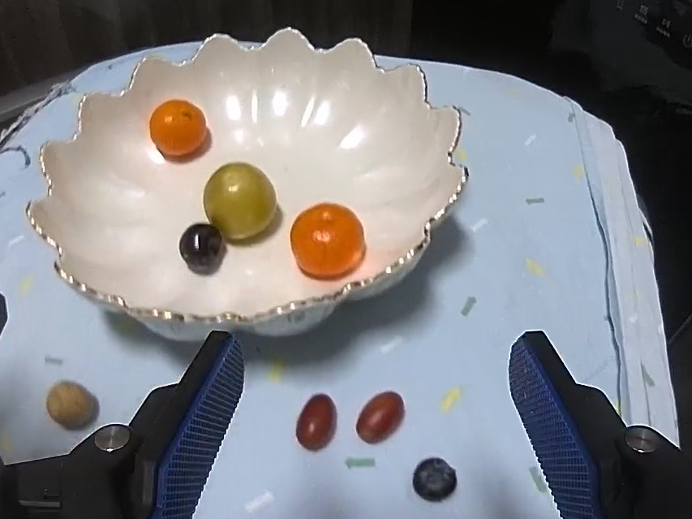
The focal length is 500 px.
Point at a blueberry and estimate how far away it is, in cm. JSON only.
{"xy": [199, 243], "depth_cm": 29.2}
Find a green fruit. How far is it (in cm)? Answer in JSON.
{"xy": [240, 205], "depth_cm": 30.1}
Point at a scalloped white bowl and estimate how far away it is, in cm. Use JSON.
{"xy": [344, 129], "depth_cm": 39.0}
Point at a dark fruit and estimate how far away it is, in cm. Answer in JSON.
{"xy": [317, 422], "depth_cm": 23.1}
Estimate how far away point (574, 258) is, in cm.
32.2
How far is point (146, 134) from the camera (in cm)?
37.0
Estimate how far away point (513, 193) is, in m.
0.37
